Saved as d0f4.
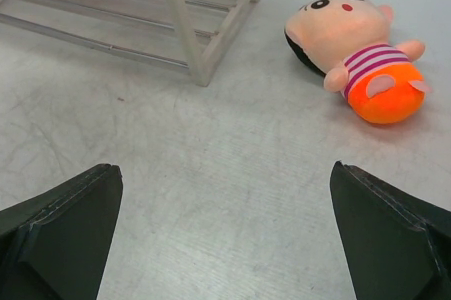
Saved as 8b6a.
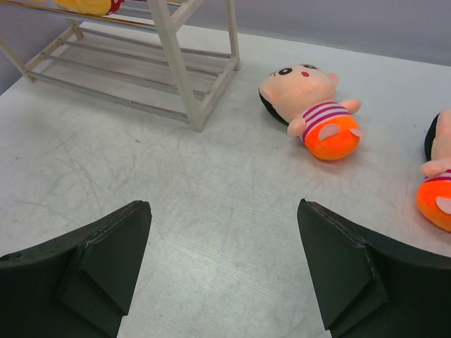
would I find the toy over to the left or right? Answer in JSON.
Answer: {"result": "right"}
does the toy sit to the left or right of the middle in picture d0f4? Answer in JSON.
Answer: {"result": "right"}
